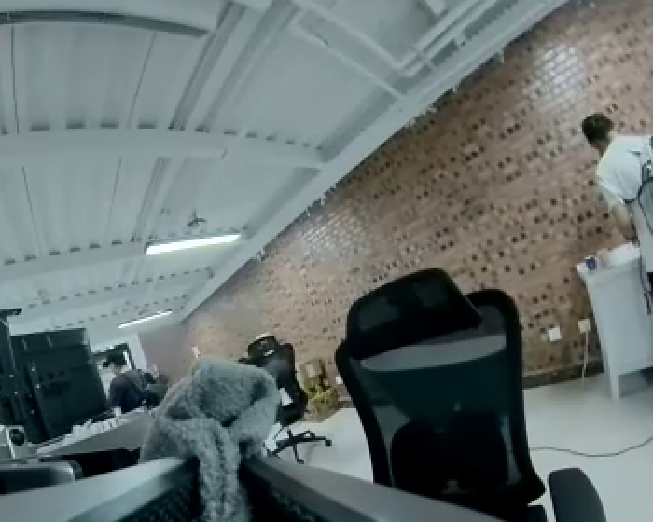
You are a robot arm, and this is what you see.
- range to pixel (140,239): 2.93 metres.
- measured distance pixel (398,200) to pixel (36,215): 3.34 metres.
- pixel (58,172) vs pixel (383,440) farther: Pixel (58,172).
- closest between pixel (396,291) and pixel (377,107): Pixel (396,291).
